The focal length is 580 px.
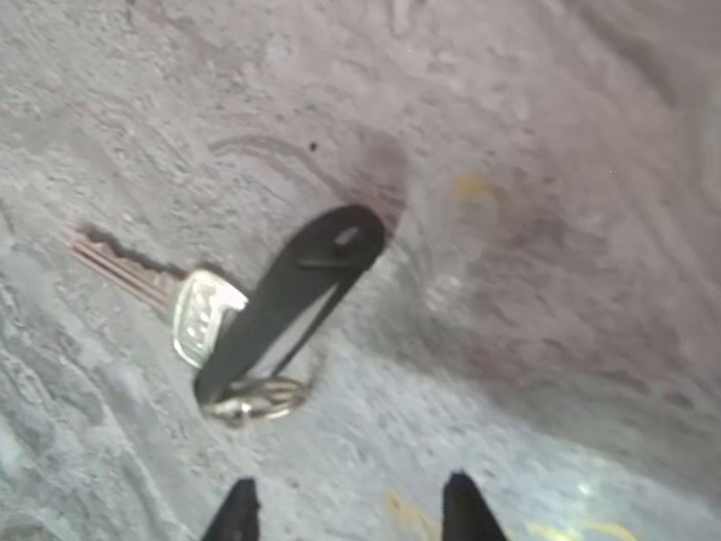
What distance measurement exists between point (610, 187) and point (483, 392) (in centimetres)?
4.4

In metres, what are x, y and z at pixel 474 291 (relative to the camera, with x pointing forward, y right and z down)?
(0.107, 0.021, 0.003)

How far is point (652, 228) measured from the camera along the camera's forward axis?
0.091 meters

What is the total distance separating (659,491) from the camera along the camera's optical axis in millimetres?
108

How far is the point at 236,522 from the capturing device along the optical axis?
9.4 centimetres

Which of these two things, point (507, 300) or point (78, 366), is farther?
point (78, 366)

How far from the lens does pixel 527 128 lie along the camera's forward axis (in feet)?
0.301

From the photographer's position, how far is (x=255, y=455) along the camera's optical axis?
147 mm

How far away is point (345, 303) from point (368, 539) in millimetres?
56

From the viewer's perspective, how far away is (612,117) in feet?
0.283

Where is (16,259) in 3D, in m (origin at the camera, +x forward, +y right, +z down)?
(0.157, -0.094, -0.004)

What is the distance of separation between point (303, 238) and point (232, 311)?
0.033 meters

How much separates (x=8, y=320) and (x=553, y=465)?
149 millimetres

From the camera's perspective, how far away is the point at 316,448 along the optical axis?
0.453 ft

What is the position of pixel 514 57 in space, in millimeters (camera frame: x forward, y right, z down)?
(88, 24, -32)

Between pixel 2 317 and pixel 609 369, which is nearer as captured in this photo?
pixel 609 369

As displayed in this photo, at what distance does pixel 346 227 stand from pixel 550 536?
0.069 m

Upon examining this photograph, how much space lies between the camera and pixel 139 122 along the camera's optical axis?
0.401ft

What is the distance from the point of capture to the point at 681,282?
0.303 feet

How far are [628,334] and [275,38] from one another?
0.256 ft

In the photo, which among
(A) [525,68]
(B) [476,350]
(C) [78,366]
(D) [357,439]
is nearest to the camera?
(A) [525,68]

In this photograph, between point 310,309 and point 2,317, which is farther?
point 2,317

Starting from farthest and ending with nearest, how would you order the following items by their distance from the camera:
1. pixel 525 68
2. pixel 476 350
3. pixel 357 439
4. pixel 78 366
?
1. pixel 78 366
2. pixel 357 439
3. pixel 476 350
4. pixel 525 68
